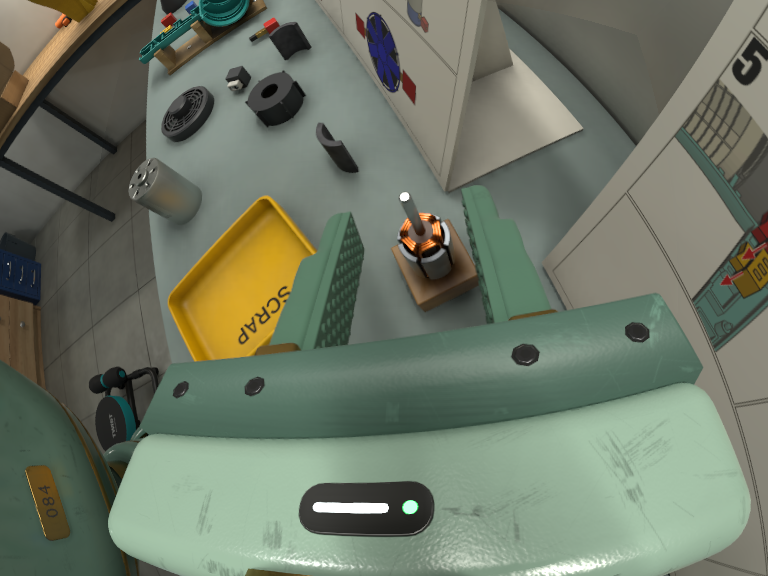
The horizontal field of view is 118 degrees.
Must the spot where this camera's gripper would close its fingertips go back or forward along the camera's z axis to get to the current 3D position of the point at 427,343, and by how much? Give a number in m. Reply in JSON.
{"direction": "back", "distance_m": 0.084}

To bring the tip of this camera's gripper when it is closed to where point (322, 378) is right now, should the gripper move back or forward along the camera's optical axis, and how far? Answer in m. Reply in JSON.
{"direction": "back", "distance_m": 0.084}

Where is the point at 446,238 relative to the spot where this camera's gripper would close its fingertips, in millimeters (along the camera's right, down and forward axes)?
(20, 4, 29)

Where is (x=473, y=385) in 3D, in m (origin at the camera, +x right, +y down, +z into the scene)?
(0.014, 0.015, 0.056)

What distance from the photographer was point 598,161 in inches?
9.02

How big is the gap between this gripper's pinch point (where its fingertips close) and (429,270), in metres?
0.047

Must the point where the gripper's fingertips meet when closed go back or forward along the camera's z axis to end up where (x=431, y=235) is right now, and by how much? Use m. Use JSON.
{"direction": "forward", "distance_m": 0.023}

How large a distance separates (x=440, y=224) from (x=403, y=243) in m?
0.020

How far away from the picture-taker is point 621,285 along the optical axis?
0.154 meters

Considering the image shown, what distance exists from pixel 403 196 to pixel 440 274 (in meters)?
0.071

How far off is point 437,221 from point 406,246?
2.2 centimetres

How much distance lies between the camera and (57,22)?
884 millimetres

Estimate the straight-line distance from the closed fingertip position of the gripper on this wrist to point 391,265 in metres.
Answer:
0.103

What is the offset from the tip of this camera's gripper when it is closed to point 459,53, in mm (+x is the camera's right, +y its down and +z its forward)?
(25, -83, 1)

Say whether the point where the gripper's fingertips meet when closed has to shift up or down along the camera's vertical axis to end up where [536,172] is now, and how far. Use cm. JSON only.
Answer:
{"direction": "up", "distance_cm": 5.4}

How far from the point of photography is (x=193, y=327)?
0.278 m

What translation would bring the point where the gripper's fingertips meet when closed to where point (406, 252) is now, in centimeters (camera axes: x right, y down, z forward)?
(0.0, 1.0, 3.3)

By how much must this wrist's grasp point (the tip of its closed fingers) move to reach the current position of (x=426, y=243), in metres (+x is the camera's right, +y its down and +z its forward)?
(0.009, 0.007, 0.023)

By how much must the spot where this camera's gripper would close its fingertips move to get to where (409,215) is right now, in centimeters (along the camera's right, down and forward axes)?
(0.0, -0.2, 0.2)

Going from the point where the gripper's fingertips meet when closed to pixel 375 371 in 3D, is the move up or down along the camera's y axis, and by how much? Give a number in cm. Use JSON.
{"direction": "down", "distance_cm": 4.2}
